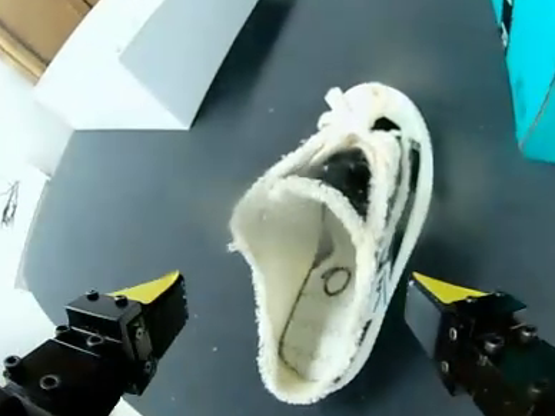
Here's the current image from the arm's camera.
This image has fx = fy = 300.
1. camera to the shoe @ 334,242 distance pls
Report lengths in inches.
9.4 inches.
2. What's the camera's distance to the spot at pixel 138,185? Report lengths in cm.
38.5 centimeters.
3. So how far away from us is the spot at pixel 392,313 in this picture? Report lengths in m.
0.216 meters.
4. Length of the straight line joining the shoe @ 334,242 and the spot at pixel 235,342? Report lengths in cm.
13.0 centimeters.
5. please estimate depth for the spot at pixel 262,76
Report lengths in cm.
36.2 centimeters.
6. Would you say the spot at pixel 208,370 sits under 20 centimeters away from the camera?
Nope.
